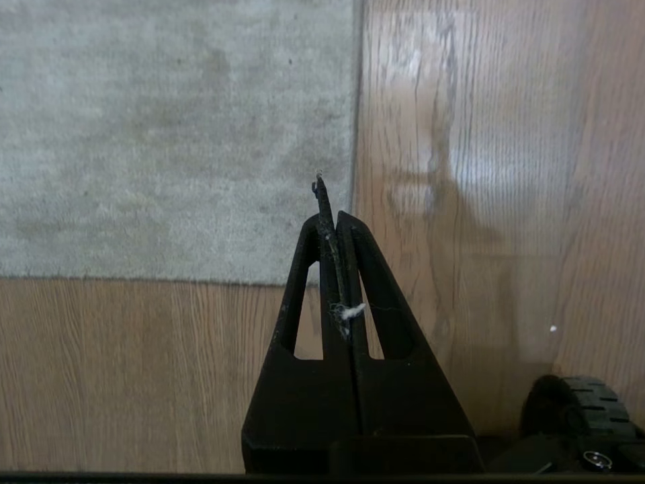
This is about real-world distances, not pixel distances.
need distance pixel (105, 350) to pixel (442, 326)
46.8 cm
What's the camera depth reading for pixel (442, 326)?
59.5 cm
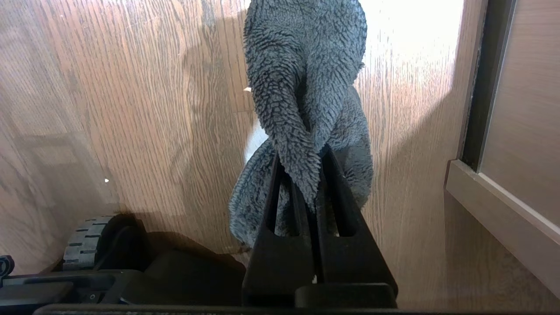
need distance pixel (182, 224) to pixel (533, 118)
56.6 cm
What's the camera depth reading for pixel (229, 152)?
48.6 cm
